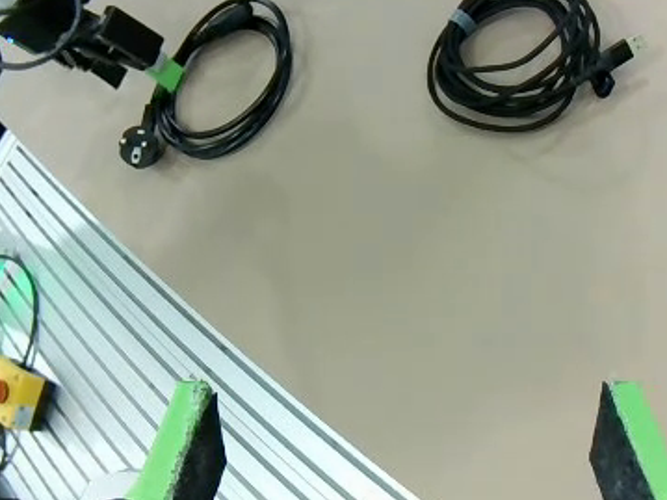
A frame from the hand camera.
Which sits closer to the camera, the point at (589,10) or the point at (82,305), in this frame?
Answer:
the point at (589,10)
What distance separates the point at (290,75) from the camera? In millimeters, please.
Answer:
around 577 millimeters
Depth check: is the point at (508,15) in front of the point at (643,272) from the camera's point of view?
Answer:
no
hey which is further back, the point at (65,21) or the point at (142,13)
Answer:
the point at (142,13)
